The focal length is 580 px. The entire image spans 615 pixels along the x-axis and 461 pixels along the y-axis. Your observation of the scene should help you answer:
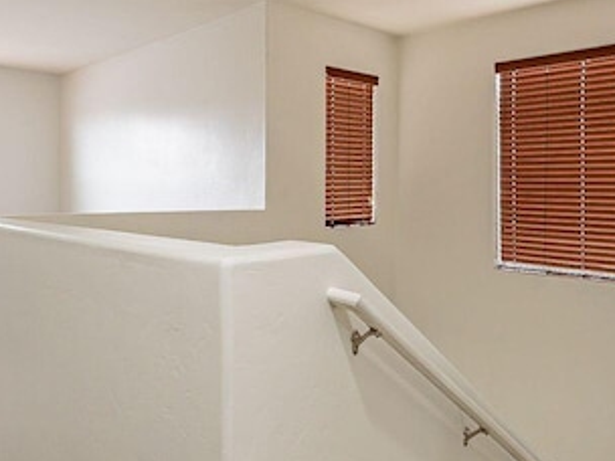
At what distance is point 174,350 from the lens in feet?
4.44

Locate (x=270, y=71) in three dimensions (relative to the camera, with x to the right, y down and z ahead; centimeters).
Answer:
(-27, -114, 406)

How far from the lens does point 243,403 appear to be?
1236 mm

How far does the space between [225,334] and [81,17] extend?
411cm

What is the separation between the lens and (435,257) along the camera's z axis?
188 inches

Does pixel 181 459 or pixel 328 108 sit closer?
pixel 181 459

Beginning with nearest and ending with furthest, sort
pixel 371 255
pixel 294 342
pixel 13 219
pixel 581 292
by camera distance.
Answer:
pixel 294 342, pixel 13 219, pixel 581 292, pixel 371 255

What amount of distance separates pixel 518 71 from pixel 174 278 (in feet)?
12.0

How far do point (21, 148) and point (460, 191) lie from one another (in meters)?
5.00

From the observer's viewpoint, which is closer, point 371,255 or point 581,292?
point 581,292

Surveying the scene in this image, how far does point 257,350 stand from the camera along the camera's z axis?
125 centimetres

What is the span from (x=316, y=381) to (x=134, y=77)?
4.89 meters

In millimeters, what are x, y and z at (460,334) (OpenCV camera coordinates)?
(1197, 799, 4595)

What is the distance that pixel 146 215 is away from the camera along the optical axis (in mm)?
3208

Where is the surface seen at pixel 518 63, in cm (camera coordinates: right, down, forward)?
(156, -124, 417)

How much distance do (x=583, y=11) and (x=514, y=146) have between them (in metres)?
1.03

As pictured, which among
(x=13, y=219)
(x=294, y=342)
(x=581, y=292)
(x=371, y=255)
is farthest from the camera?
(x=371, y=255)

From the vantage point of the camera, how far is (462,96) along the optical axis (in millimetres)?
4532

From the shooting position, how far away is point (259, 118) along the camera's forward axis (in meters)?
4.12

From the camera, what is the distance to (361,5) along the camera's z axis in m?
4.10

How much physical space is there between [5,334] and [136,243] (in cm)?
105

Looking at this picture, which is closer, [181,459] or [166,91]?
[181,459]

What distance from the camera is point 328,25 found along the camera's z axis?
174 inches
